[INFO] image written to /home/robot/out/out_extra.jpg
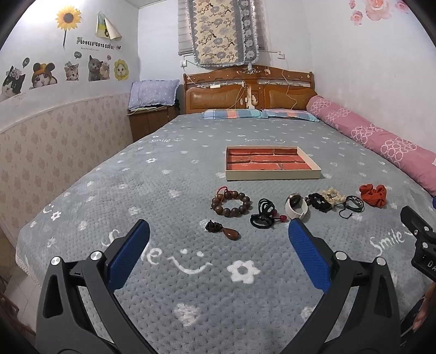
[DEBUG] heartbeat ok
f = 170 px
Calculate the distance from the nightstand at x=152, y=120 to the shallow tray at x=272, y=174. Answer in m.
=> 1.86
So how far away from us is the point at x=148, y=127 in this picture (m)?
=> 1.99
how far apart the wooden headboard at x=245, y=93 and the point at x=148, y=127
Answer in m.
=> 1.32
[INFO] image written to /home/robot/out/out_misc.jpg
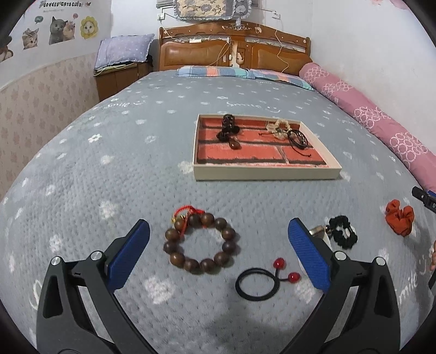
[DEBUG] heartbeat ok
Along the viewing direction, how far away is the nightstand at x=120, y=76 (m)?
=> 1.36
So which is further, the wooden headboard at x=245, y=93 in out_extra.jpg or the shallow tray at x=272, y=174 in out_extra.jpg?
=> wooden headboard
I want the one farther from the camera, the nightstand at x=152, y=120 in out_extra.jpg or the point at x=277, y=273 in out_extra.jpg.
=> nightstand at x=152, y=120 in out_extra.jpg
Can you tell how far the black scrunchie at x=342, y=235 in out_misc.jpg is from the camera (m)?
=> 0.21
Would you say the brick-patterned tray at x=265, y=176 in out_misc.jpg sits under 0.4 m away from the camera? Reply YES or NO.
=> YES
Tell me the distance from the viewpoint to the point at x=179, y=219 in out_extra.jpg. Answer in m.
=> 0.38
